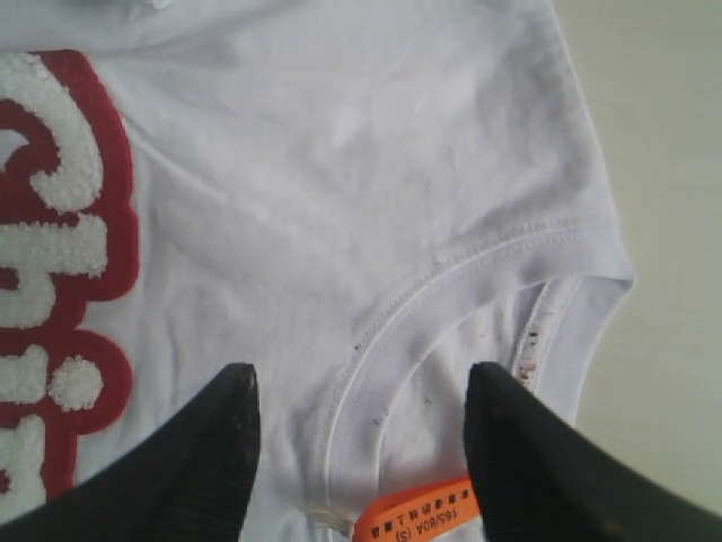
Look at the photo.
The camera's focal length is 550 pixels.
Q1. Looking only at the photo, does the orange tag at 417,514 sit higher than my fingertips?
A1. No.

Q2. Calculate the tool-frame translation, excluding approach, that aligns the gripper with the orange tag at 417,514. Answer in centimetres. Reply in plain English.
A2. To center the orange tag at 417,514 on the tool axis, the gripper moves 1.8cm to the right and 7.2cm down.

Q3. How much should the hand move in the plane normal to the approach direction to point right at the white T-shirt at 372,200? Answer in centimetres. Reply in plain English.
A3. The alignment correction needed for the white T-shirt at 372,200 in the gripper's own frame is 0.4cm to the right and 2.2cm up.

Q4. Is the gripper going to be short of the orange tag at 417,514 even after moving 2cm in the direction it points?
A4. yes

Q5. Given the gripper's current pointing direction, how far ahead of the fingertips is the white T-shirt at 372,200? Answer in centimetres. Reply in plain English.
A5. Moving straight along its axis, the tool tip reaches the level of the white T-shirt at 372,200 after 8.7cm.

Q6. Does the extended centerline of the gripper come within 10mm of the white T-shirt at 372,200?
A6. no

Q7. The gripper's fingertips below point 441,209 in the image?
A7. Yes.

